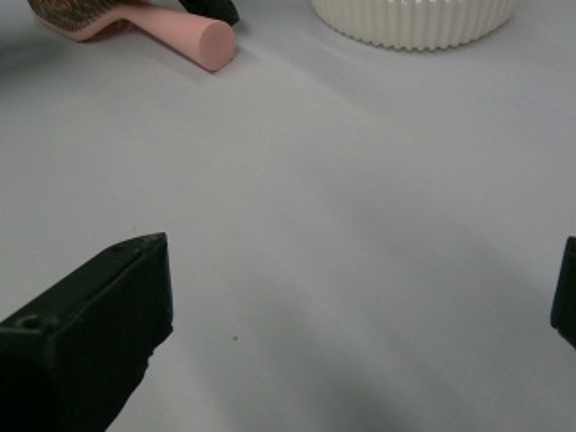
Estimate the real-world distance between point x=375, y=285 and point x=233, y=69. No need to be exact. The segment joining point x=375, y=285 and point x=233, y=69 has a length of 0.18 m.
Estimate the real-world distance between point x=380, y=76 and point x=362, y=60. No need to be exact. The segment joining point x=380, y=76 and point x=362, y=60 has a length of 0.02 m.
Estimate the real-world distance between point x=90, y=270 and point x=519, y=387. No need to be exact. The segment joining point x=90, y=270 and point x=519, y=387 has a length of 0.13 m.
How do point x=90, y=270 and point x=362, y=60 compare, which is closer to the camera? Of the two, point x=90, y=270 and point x=362, y=60, the one nearest the camera is point x=90, y=270.
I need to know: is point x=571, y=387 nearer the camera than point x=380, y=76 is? yes
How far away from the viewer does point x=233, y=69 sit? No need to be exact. The scene depth at point x=233, y=69 is 0.26 m.
